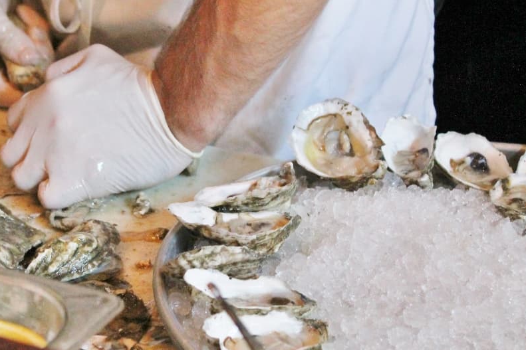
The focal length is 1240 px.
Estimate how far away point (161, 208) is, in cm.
101.2
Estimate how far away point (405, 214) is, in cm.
86.5
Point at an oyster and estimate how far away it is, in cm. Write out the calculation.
Location: (250, 291)
Edge pixels: (184, 277), (315, 305)
Apparent span = √((315 − 184)² + (305 − 277)²) = 134 px
True span ≈ 8.4 cm
Distance from the camera = focal length × true span / apparent span = 1240 × 8.4 / 134 = 77.7 cm
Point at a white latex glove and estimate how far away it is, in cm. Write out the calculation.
Location: (92, 131)
Edge pixels: (2, 148), (165, 119)
Apparent span = √((165 − 2)² + (148 − 119)²) = 166 px
True span ≈ 13.5 cm
Distance from the camera = focal length × true span / apparent span = 1240 × 13.5 / 166 = 100.8 cm
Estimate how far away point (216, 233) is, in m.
0.84
